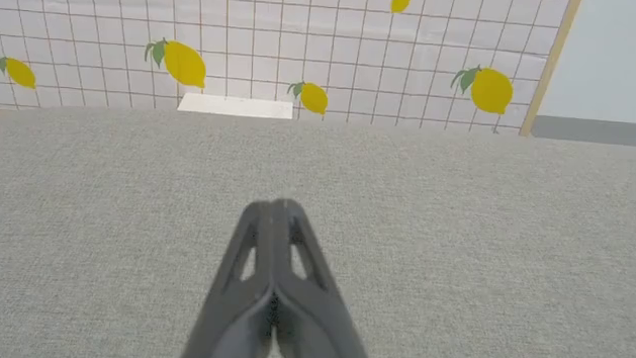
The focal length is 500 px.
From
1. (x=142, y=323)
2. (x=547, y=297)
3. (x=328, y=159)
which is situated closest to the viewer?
(x=142, y=323)

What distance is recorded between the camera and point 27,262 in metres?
0.283

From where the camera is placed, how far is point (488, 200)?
1.264 ft

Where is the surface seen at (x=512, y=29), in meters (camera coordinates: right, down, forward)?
(0.344, -0.268, 0.930)

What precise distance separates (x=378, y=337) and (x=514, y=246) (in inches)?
5.05

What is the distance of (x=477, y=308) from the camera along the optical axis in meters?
0.292

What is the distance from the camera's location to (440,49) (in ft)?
3.104

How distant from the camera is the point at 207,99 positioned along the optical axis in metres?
0.968

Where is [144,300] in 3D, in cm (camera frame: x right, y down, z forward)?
(-9.8, 6.9, 26.8)

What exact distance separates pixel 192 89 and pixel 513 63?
0.612m

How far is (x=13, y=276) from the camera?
0.273 m

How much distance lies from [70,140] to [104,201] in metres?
0.110

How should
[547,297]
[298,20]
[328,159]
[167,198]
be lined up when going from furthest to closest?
[298,20], [328,159], [167,198], [547,297]

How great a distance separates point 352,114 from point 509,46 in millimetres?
306

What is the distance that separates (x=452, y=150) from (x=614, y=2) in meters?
0.879

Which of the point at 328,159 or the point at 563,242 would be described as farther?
the point at 328,159

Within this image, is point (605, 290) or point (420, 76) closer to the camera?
point (605, 290)

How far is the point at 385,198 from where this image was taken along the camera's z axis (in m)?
0.372

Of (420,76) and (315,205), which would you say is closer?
(315,205)

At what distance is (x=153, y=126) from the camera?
0.435 metres

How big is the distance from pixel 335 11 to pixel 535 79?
40.3cm

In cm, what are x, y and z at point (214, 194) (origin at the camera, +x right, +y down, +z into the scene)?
(-7.6, 1.1, 35.5)

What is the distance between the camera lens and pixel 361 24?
0.913m
